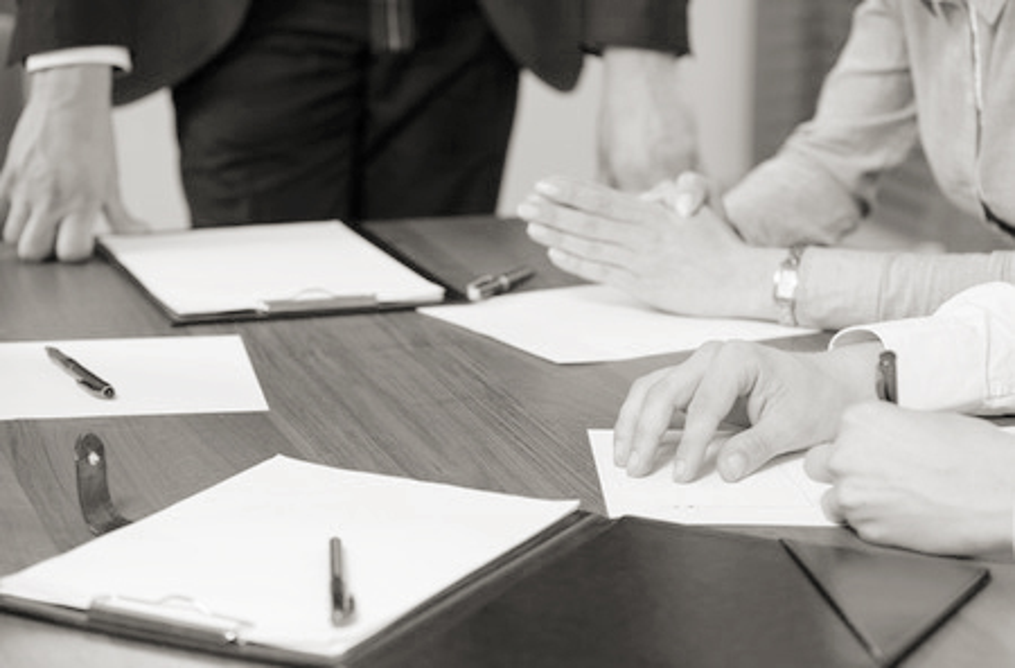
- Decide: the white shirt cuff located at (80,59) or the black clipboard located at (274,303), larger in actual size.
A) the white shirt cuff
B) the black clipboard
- B
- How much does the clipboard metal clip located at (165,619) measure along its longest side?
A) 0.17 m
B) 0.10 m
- B
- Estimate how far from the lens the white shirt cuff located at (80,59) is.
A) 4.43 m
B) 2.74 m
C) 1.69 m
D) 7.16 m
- B
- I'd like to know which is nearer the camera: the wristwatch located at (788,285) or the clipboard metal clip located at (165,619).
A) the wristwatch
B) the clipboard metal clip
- B
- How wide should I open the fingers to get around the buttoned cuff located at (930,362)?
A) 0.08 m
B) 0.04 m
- A
